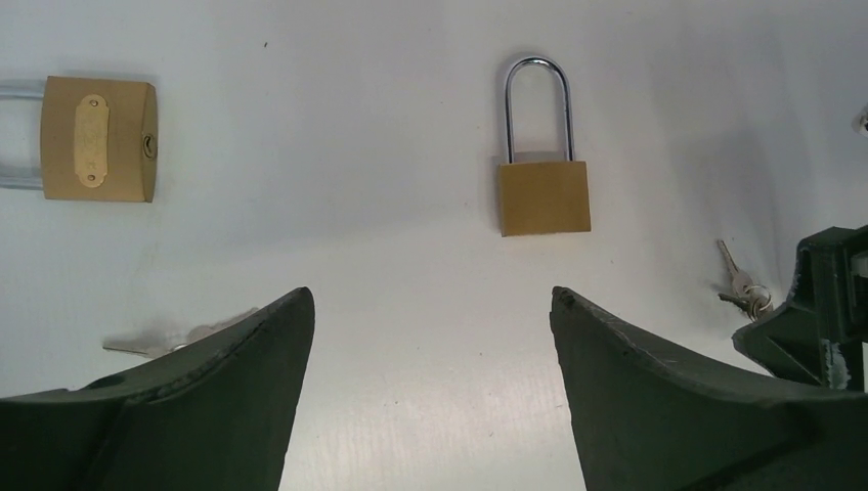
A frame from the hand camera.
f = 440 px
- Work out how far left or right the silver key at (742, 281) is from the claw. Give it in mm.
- Maybe 216 millimeters right.
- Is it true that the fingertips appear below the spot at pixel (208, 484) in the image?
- No.
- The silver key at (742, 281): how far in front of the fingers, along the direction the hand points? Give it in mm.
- 93 millimeters.
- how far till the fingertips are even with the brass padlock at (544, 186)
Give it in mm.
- About 120 millimeters, forward only.
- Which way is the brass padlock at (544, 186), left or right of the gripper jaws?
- Should be right.
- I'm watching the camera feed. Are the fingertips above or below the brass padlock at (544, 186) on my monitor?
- The fingertips appear below the brass padlock at (544, 186) in the frame.
